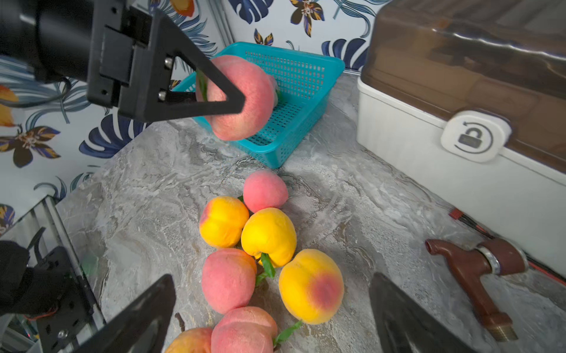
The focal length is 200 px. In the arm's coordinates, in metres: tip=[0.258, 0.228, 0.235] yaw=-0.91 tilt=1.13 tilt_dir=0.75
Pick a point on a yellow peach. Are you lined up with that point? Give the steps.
Yellow peach: at (311, 287)
Where the gripper would land if lowered vertically: (302, 314)
Offset right in the picture ≈ 0.013 m
Offset up in the picture ≈ 0.023 m
Picture right, in the arm's axes = (cos(yaw), sin(yaw)) = (cos(-0.91), sin(-0.91)) = (0.614, -0.790)
Picture up, in the arm's axes = (-sin(yaw), cos(yaw)) = (0.790, 0.614)
Move = offset right · picture right + offset up · picture up = 0.013 · (0.614, -0.790) + 0.023 · (0.790, 0.614) = (0.026, 0.004) m
Target = tip + move = (0.258, 0.228) + (0.026, 0.004) = (0.284, 0.232) m
Distance to move = √(0.026² + 0.004²) = 0.026 m
Lined up (within 0.02 m)? 0.026 ≥ 0.02, so no
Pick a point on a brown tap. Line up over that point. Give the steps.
Brown tap: at (477, 269)
Where the gripper would land if lowered vertically: (302, 314)
Offset right in the picture ≈ 0.212 m
Offset up in the picture ≈ 0.043 m
Picture right, in the arm's axes = (cos(yaw), sin(yaw)) = (cos(-0.91), sin(-0.91)) = (0.614, -0.790)
Picture up, in the arm's axes = (-sin(yaw), cos(yaw)) = (0.790, 0.614)
Move = offset right · picture right + offset up · picture up = 0.212 · (0.614, -0.790) + 0.043 · (0.790, 0.614) = (0.164, -0.141) m
Target = tip + move = (0.258, 0.228) + (0.164, -0.141) = (0.422, 0.087) m
Distance to move = √(0.164² + (-0.141)²) = 0.216 m
Already lined up (within 0.02 m)? 0.216 ≥ 0.02, so no
